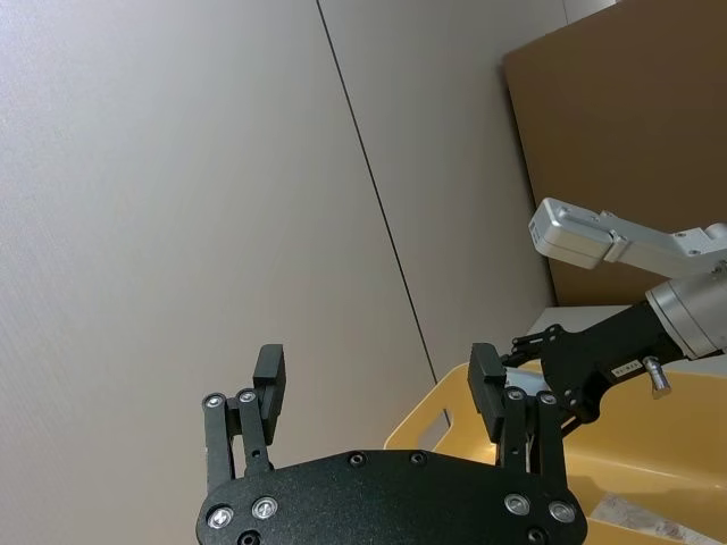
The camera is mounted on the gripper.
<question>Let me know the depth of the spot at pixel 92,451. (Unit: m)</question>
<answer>about 0.322 m</answer>
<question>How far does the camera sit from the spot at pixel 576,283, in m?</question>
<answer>about 0.895 m</answer>
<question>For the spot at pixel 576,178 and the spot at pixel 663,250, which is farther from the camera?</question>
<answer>the spot at pixel 576,178</answer>
